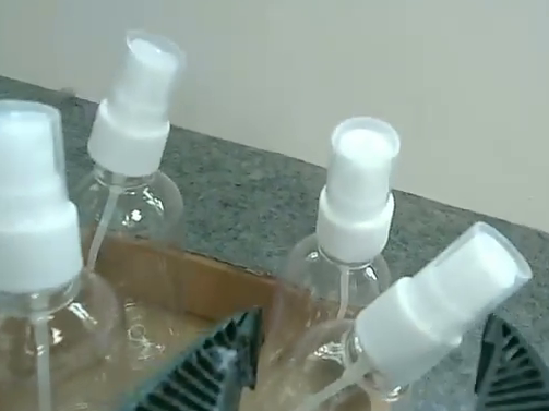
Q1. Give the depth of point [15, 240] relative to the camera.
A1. about 11.3 centimetres

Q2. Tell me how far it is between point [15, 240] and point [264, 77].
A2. about 25.7 centimetres

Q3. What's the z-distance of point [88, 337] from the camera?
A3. about 14.1 centimetres

